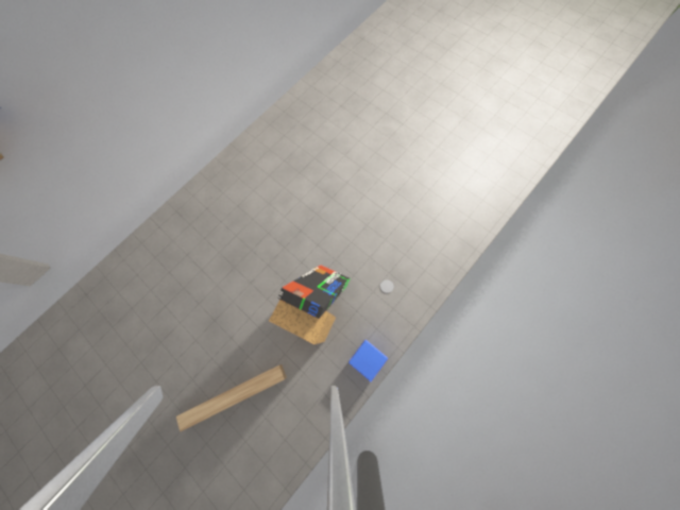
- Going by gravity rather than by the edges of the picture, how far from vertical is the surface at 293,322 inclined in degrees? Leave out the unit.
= 90
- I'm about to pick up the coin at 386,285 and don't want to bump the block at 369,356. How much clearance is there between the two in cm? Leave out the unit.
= 8.3
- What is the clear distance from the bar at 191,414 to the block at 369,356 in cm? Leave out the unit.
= 10.3
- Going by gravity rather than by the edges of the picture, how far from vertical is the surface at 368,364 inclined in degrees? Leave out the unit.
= 90
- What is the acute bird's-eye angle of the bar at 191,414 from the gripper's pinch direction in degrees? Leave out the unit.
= 26
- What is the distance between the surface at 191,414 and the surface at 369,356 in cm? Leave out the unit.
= 28.5
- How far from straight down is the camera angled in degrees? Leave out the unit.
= 16
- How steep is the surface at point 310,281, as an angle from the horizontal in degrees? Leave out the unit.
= 63
